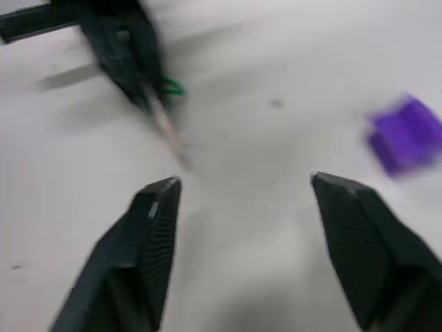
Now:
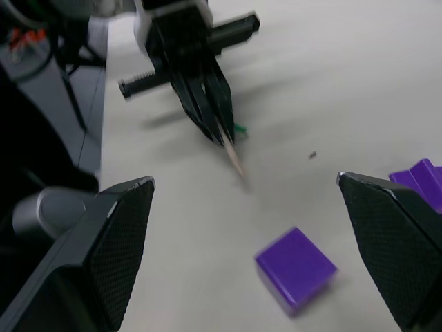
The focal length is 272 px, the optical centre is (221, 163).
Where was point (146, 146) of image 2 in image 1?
[45, 113]
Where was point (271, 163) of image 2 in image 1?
[221, 129]
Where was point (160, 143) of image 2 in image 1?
[66, 108]
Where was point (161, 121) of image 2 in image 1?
[68, 78]
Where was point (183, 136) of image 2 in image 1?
[99, 97]
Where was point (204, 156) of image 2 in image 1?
[130, 123]
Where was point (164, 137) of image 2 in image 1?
[71, 99]
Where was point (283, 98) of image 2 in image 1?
[229, 48]
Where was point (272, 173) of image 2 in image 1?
[223, 141]
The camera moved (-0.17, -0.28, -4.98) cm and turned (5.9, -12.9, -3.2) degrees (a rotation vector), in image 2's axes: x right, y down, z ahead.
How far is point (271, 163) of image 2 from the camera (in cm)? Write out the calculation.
In image 1: (221, 129)
Lens distortion: small
With the camera's turn undone = (221, 129) rotated by (-5.9, 12.9, 3.2) degrees = (284, 159)
Parallax in x = 284 − 271 = 13 px
Pixels from centre = 284 − 221 = 63 px
Depth = (focal length × move right − pixels from centre × move ahead) / parallax = (272 × (-0.17) − 63 × (-4.98)) / 13 = (-46.24 − (-313.74)) / 13 = 267.5 / 13 = 20.6 cm
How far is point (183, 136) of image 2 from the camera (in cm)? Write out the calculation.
In image 1: (99, 97)
Lens distortion: small
With the camera's turn undone = (99, 97) rotated by (-5.9, 12.9, 3.2) degrees = (171, 125)
Parallax in x = 171 − 183 = -12 px
Pixels from centre = 171 − 221 = -50 px
Depth = (focal length × move right − pixels from centre × move ahead) / parallax = (272 × (-0.17) − (-50) × (-4.98)) / (-12) = (-46.24 − 249) / (-12) = -295.24 / (-12) = 24.6 cm
